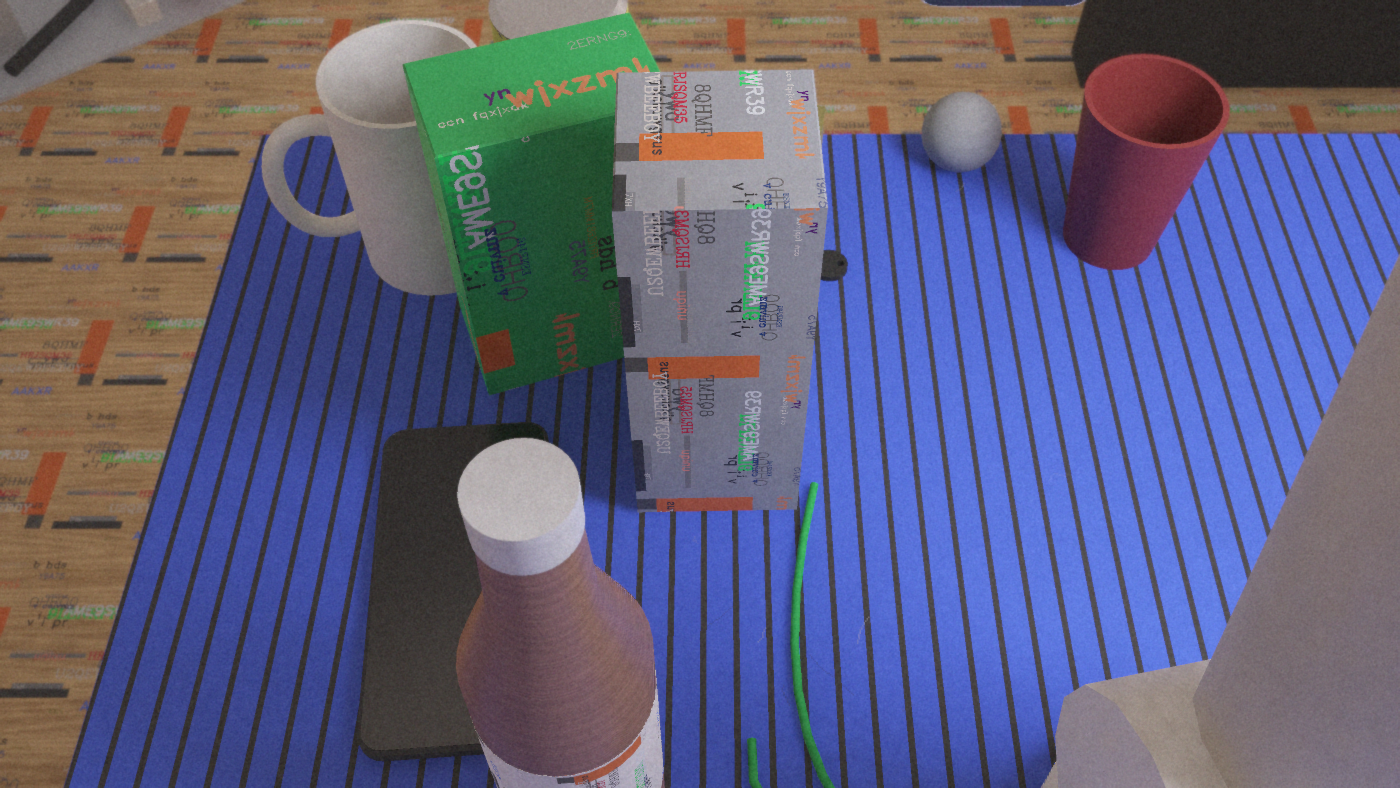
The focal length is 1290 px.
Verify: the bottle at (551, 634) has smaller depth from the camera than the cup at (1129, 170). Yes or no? Yes.
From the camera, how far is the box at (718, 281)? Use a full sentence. The photo places the box at (718, 281) at a depth of 45.7 cm.
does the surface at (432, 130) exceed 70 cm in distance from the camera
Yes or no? No.
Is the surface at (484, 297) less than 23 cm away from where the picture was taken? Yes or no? No.
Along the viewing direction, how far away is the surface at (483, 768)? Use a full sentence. The depth of the surface at (483, 768) is 51.3 cm.
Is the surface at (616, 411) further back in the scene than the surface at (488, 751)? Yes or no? Yes.
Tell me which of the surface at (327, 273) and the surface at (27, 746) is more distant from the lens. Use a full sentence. From the camera's viewpoint, the farther of the surface at (327, 273) and the surface at (27, 746) is the surface at (27, 746).
